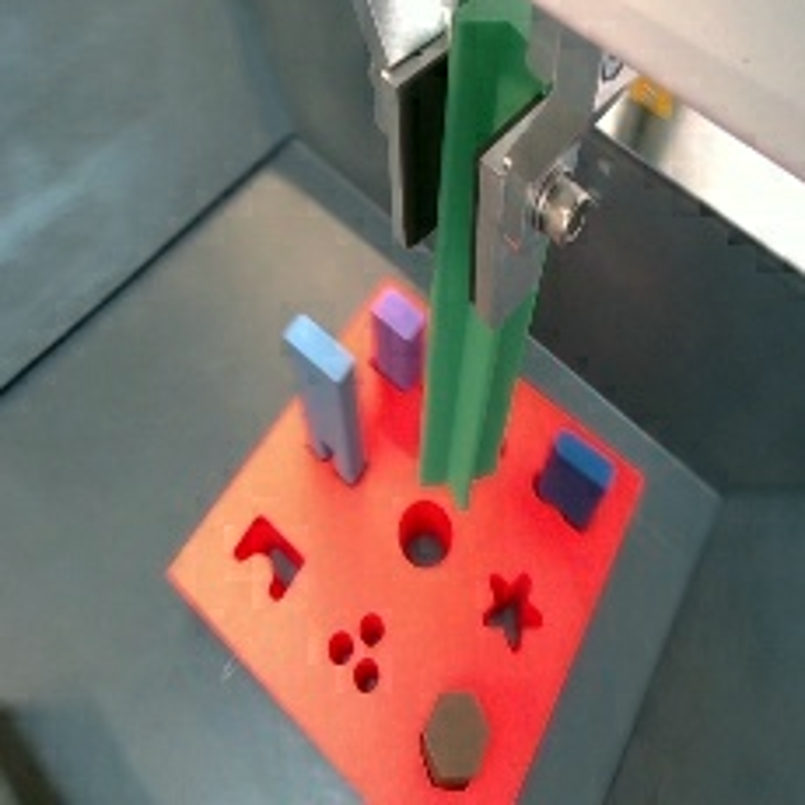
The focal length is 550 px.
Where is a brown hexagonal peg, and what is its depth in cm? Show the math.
Position in the image: (456, 736)
Edges: (425, 734), (483, 747)
Size in the image = √((483 - 425)² + (747 - 734)²) = 59 px
True size ≈ 2.9 cm
Depth = focal length · true size / size in the image = 550 · 2.9 / 59 = 27.0 cm
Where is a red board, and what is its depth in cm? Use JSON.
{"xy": [362, 645], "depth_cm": 33.1}
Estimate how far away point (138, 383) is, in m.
0.45
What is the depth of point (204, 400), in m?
0.45
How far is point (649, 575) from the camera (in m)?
0.41
